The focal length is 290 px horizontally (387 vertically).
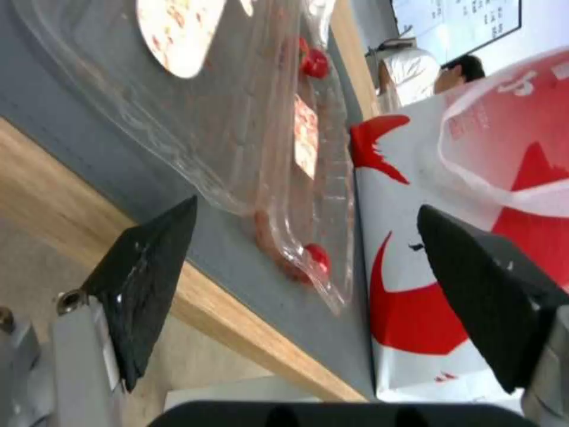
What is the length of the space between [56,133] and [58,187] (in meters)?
0.013

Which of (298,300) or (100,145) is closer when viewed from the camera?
(100,145)

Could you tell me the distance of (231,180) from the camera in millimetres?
162

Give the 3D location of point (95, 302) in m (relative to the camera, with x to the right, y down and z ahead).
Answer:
(-0.048, 0.016, 0.072)

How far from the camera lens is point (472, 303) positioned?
0.313 feet

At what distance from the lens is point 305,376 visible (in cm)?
20.1

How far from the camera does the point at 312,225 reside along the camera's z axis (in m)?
0.216

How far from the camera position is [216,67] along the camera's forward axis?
169 millimetres

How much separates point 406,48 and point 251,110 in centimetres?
239.1

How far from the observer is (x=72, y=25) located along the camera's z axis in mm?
101

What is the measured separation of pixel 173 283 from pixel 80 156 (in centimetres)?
4.5

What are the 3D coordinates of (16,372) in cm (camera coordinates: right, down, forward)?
(-6.1, 2.7, 6.5)

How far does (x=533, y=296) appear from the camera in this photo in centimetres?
7.5

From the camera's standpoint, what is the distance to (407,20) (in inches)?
117.00

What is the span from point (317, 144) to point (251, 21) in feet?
0.287

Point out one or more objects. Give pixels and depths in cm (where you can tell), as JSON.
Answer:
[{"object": "takeout bag", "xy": [415, 297], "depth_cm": 29.4}, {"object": "clear hinged tray", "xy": [249, 124]}]

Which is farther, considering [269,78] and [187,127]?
[269,78]

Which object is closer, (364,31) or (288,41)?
(288,41)
